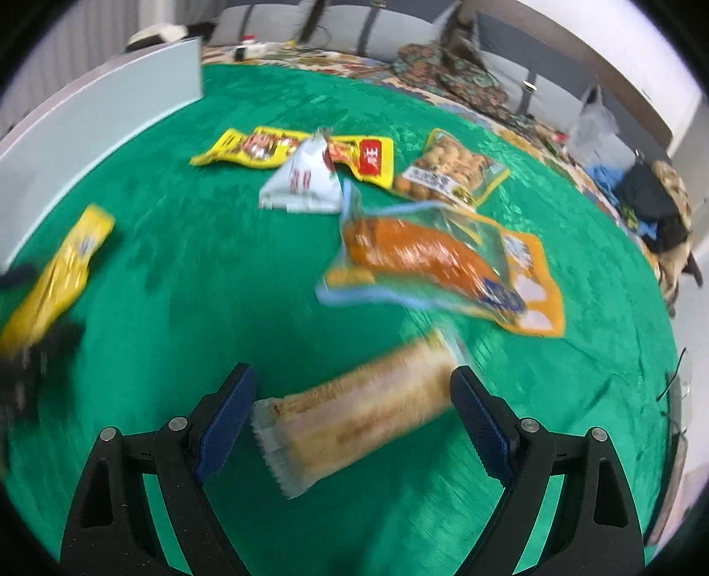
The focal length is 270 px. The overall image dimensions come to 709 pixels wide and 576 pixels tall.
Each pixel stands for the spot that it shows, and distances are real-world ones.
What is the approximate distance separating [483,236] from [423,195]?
2.10 inches

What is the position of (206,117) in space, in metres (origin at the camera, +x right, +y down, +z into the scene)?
(-0.169, -0.206, 0.240)

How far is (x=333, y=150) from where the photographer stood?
0.200 m

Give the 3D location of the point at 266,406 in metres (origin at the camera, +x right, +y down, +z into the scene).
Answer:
(-0.038, 0.051, 0.111)

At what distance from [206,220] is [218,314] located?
72 mm

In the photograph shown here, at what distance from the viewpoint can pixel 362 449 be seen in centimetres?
10.8

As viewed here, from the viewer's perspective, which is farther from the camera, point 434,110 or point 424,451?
point 434,110

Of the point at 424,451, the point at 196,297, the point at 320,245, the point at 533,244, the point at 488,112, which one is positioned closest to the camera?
the point at 424,451

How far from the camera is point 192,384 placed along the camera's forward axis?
109 millimetres

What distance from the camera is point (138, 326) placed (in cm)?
11.7

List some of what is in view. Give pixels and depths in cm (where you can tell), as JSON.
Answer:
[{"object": "orange packet", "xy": [438, 262], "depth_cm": 15.4}, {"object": "tan biscuit bar packet", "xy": [359, 409], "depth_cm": 11.7}, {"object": "yellow packet", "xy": [289, 147]}, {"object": "peanut bag", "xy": [451, 170], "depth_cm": 19.7}, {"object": "white packet", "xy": [306, 181], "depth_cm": 16.4}]

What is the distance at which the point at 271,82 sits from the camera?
32.1 centimetres

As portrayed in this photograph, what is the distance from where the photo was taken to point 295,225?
16.9cm

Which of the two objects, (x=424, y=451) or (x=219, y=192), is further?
(x=219, y=192)

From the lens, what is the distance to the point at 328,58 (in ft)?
2.344

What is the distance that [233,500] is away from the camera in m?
0.086

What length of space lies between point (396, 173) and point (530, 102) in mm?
1043

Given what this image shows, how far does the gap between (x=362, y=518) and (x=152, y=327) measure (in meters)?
0.141
